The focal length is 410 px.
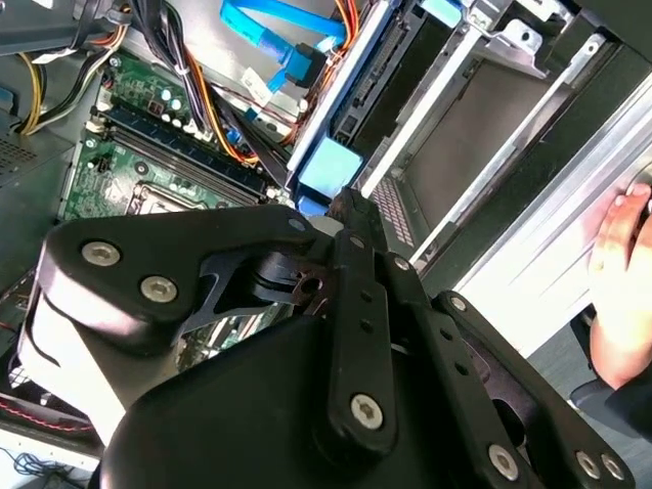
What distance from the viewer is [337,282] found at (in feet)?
0.322

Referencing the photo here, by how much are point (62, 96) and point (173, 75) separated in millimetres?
93

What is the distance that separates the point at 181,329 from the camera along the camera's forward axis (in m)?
0.075

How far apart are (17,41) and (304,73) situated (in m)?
0.159

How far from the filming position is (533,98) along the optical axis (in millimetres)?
205

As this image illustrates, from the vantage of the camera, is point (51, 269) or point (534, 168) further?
point (534, 168)

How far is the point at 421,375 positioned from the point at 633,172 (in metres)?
0.388

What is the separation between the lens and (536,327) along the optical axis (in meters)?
0.461

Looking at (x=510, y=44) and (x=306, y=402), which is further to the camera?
(x=510, y=44)

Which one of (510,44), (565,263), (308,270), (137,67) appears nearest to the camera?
(308,270)

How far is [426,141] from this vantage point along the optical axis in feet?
1.114

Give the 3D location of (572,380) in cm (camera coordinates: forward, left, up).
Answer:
(173.3, -106.0, -58.3)

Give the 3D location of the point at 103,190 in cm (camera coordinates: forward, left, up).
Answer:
(35.7, 19.8, 4.8)

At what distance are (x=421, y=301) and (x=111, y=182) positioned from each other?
1.078ft

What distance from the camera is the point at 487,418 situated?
77mm

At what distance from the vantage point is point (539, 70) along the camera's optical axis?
0.172 m

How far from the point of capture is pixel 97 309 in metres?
0.068

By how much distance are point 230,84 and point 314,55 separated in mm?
204

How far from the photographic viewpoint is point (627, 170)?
364 mm

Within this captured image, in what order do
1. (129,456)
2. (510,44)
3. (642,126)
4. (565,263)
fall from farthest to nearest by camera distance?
(565,263), (642,126), (510,44), (129,456)

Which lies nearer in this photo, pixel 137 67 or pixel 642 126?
pixel 137 67

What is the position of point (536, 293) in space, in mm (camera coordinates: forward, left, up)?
(434, -227, -52)

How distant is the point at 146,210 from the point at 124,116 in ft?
0.285
